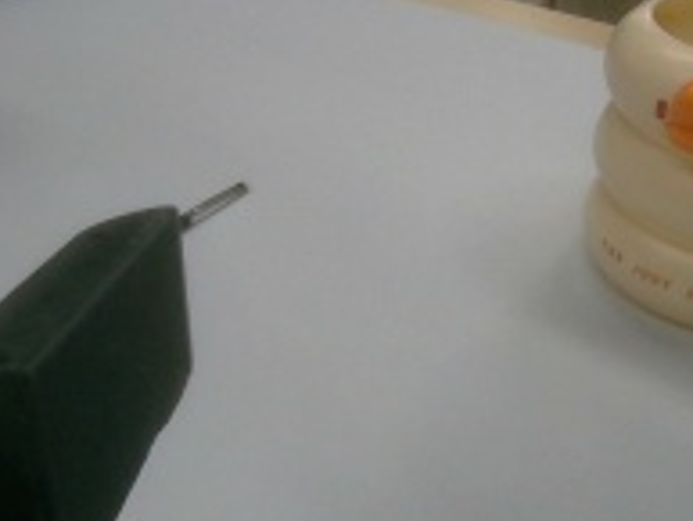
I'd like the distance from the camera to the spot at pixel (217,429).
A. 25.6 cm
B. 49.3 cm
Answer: A. 25.6 cm
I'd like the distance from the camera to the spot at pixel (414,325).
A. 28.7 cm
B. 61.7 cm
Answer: A. 28.7 cm
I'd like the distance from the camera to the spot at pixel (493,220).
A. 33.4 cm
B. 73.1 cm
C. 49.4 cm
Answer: A. 33.4 cm
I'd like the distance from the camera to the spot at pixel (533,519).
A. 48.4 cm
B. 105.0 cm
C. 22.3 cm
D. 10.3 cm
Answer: C. 22.3 cm
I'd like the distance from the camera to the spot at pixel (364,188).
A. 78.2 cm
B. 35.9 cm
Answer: B. 35.9 cm
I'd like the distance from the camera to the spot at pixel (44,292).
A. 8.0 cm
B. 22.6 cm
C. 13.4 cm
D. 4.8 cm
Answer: A. 8.0 cm
